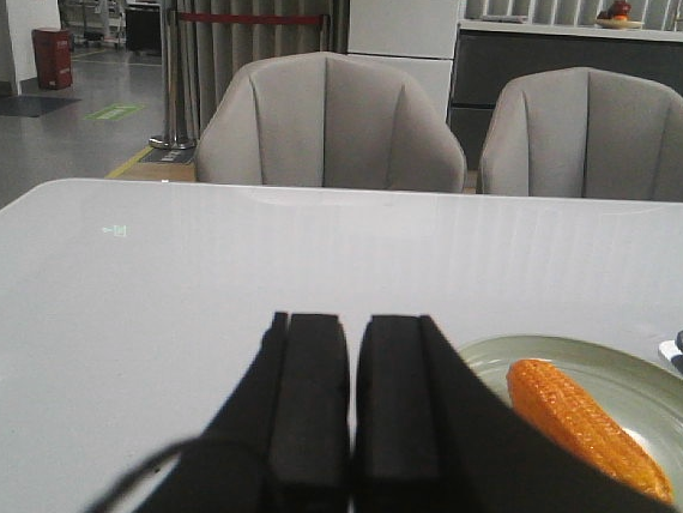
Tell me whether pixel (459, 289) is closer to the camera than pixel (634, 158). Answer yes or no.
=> Yes
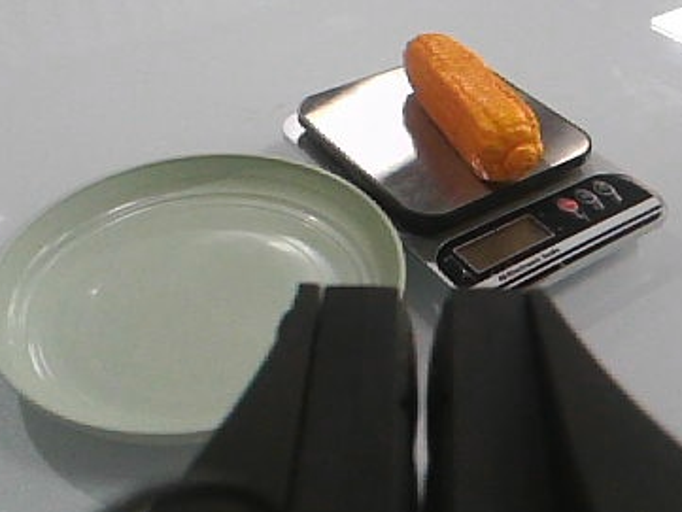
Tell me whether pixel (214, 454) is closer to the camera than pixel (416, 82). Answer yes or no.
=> Yes
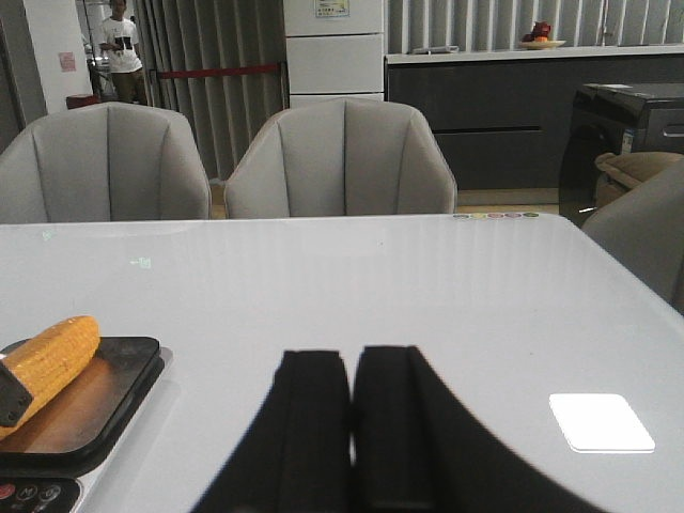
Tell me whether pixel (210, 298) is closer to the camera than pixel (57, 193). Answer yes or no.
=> Yes
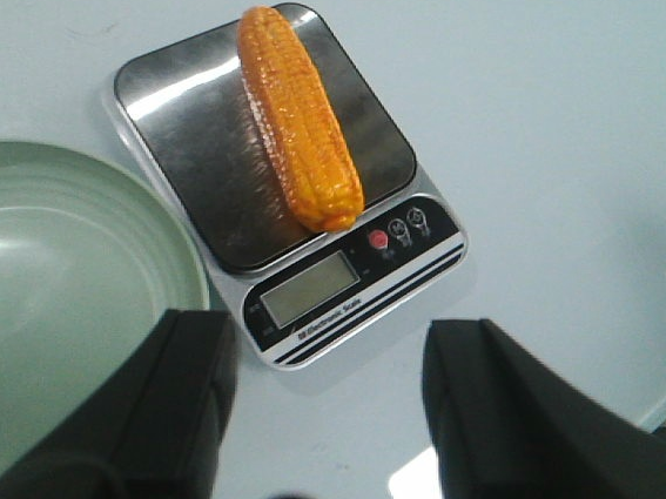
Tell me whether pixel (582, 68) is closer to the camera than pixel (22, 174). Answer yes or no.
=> No
